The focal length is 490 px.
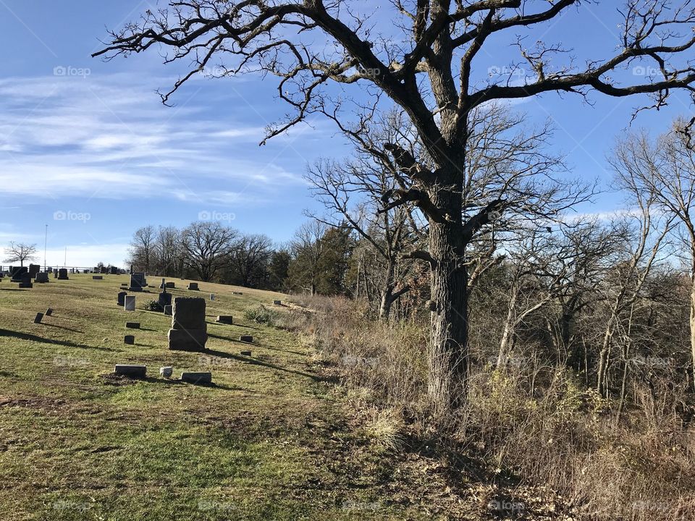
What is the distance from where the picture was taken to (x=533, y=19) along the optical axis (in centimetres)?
816

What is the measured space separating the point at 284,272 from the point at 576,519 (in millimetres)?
68256

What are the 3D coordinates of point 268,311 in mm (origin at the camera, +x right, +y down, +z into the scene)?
(-4314, 2803, 26938)

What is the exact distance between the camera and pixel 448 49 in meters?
9.06

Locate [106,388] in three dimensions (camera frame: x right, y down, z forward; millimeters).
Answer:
(-4233, 2247, 8625)

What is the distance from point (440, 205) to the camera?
8844mm

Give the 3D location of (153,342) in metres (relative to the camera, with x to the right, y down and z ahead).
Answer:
(-5.52, 2.34, 13.98)

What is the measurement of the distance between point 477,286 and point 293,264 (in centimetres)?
4319

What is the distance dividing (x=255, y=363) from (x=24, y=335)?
5834 millimetres

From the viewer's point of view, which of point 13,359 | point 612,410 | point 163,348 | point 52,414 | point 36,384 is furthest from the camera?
point 612,410

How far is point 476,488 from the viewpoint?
652 cm

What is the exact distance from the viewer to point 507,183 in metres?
15.1

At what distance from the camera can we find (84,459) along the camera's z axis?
5.68 meters

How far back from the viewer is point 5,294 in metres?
19.7

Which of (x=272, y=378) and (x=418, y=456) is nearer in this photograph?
(x=418, y=456)

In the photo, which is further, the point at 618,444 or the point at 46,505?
the point at 618,444

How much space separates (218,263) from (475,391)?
71739 mm

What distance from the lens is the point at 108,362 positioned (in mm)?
10750

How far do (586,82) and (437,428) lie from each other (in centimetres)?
633

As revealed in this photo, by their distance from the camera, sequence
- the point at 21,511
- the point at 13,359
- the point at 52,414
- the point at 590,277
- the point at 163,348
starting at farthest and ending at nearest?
the point at 590,277, the point at 163,348, the point at 13,359, the point at 52,414, the point at 21,511

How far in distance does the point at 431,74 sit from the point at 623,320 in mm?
19093

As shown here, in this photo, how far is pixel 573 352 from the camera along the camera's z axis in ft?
85.7

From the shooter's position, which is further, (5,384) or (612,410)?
(612,410)
